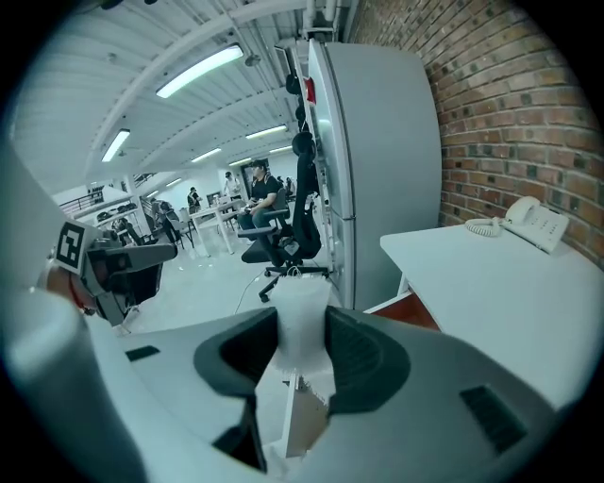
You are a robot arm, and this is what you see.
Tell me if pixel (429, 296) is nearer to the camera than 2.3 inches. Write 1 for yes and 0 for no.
0

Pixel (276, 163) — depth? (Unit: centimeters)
385.7 centimeters

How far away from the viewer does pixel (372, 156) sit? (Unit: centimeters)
49.0 centimeters

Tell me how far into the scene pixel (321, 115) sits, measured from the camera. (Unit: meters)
0.590 meters

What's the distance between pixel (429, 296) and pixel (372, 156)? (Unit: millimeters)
561 millimeters

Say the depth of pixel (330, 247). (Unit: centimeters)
123.1 centimeters

